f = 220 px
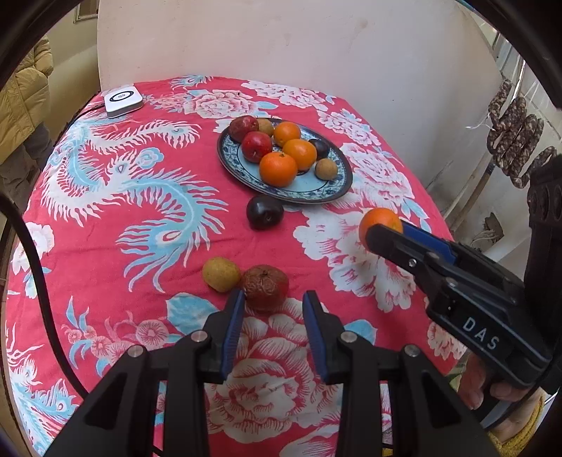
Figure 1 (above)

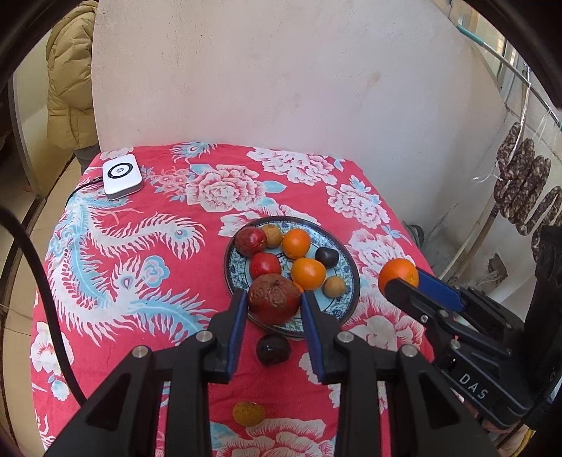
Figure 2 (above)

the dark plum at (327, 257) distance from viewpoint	23 centimetres
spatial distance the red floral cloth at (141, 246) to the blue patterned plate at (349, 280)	23 centimetres
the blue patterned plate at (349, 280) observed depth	23 centimetres
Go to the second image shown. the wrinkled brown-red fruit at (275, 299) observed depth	11 centimetres
